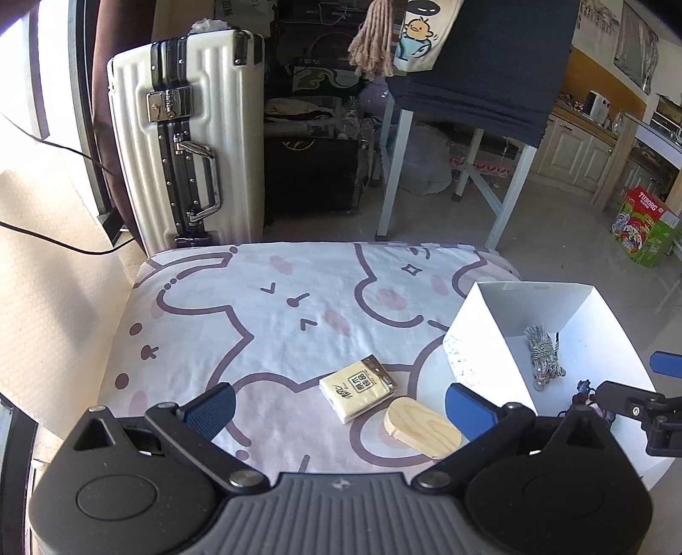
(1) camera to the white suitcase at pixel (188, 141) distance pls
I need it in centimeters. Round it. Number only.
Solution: 39
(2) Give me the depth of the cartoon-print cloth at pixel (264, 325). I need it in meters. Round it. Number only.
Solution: 0.42
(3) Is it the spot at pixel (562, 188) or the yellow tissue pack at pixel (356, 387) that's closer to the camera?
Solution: yellow tissue pack at pixel (356, 387)
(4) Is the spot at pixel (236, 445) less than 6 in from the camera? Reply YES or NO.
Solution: NO.
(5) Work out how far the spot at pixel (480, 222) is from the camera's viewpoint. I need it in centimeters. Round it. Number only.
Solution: 103
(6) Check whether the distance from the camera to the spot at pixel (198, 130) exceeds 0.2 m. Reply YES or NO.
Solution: YES.
